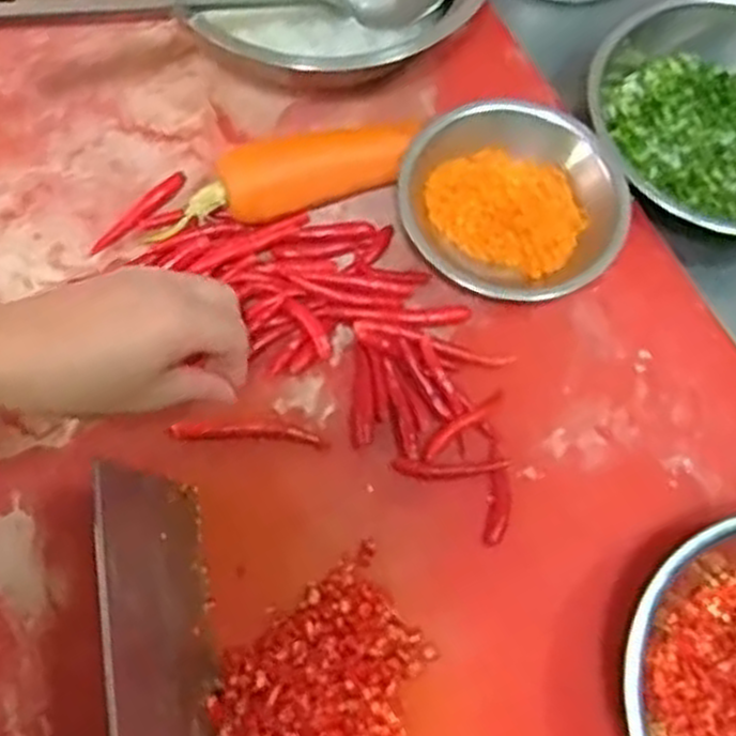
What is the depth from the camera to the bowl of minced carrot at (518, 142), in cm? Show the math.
Opposite edges: (396, 202), (632, 202)
Physical size across the line of sight ~ 14.8 cm
Size in pixels = 632 - 396 = 236 px
Focal length ~ 840 px
Distance from the camera = focal length * physical size / size in pixels = 840 * 14.8 / 236 = 52.7 cm
